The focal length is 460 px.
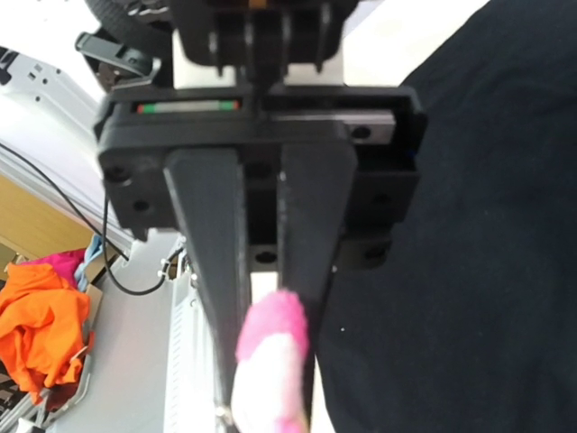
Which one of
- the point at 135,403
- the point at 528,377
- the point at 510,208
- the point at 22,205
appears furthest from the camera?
the point at 22,205

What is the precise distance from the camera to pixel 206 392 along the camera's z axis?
427 millimetres

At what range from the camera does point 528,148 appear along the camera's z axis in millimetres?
301

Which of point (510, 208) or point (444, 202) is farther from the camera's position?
point (444, 202)

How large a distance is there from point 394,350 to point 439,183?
13.7 cm

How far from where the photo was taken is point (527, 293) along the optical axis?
0.25 meters

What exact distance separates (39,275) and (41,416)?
26.0 cm

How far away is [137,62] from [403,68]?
0.34 m

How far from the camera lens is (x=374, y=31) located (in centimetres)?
60.8

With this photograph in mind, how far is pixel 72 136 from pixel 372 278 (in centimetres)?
33.5

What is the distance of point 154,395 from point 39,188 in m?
0.48

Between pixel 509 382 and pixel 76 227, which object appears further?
pixel 76 227

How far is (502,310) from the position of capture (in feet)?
0.83

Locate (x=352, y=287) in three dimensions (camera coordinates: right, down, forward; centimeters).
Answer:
(5.4, 5.6, 36.2)

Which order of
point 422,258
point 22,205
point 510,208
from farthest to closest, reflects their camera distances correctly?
point 22,205
point 422,258
point 510,208

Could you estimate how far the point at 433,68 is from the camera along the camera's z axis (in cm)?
44.5

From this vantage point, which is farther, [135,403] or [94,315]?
[94,315]

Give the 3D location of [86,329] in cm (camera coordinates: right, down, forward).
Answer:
(-34.3, 19.5, 74.8)

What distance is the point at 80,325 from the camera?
0.72 m

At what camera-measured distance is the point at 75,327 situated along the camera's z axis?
0.71 meters

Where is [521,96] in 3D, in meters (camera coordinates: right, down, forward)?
(0.187, -0.095, 0.333)

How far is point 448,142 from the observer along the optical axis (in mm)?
368

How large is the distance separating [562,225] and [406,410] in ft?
0.48
